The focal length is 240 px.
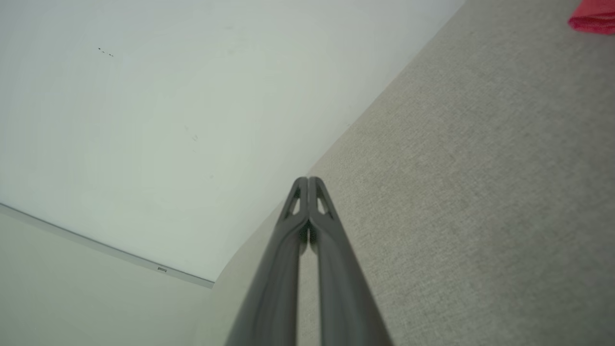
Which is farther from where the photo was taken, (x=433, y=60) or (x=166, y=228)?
(x=166, y=228)

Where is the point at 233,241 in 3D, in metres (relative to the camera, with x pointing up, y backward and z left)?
(-0.267, -0.883, 0.271)

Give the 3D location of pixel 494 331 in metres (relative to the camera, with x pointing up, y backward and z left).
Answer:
(-0.089, -0.123, -0.104)

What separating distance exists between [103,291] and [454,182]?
1181mm

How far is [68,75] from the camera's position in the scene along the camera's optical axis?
21.47 inches

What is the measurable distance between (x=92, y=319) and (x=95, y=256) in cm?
23.7

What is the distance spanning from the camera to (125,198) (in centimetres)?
77.2

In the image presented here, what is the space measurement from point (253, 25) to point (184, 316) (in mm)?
1096

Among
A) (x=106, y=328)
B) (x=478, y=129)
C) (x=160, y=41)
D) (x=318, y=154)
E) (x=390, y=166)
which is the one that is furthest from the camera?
(x=106, y=328)

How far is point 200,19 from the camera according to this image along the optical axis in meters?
0.477

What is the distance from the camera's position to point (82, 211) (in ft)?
2.677

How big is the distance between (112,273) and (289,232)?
1.186m

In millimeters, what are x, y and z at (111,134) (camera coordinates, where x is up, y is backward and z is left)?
(99, -637, 538)

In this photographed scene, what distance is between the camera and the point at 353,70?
20.72 inches

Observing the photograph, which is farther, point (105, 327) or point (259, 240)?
point (105, 327)

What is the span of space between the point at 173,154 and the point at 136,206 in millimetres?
292

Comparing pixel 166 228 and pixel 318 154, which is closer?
pixel 318 154

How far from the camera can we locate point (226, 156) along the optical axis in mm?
664

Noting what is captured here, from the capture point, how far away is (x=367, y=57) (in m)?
0.511

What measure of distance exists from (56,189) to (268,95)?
0.815m

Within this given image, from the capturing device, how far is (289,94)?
56.2cm

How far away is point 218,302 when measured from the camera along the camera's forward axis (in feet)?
1.807

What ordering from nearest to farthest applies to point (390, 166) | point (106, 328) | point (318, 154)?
point (390, 166) → point (318, 154) → point (106, 328)
